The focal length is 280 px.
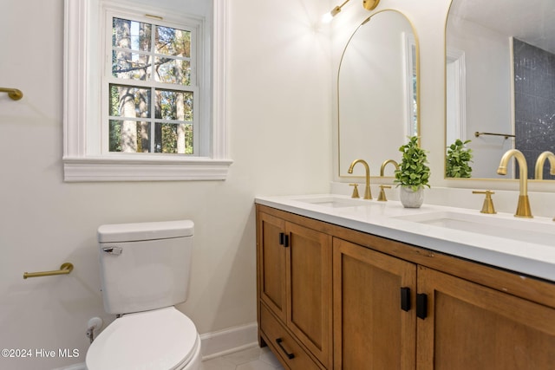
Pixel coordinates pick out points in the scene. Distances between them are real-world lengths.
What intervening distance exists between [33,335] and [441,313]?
5.70ft

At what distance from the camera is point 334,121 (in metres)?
1.99

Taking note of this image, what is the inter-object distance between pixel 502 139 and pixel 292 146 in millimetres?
1107

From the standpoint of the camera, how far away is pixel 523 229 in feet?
2.93

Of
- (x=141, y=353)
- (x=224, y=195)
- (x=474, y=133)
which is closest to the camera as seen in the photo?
(x=141, y=353)

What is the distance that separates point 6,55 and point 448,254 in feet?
6.27

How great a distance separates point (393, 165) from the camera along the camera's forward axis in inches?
62.3

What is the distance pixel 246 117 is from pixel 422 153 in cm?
101

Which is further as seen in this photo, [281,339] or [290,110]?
[290,110]

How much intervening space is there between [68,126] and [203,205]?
29.8 inches

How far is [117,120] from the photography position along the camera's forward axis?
1720mm

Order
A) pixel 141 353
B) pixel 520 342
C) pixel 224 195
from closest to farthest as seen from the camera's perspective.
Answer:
pixel 520 342 < pixel 141 353 < pixel 224 195

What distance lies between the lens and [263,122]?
179 centimetres

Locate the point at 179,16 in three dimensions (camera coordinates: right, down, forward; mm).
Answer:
(-647, -1111, 1863)

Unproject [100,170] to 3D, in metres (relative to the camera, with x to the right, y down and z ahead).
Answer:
(-0.89, -0.07, 1.43)

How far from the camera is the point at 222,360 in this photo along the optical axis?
1.61m

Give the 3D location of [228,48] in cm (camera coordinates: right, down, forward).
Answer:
(-29, -81, 168)

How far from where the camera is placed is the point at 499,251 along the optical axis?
53 cm

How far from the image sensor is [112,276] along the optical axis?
126 centimetres

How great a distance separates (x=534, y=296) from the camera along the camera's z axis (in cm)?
49

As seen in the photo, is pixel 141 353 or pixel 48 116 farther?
pixel 48 116

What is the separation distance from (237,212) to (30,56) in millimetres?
1259

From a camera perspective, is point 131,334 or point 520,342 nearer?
point 520,342
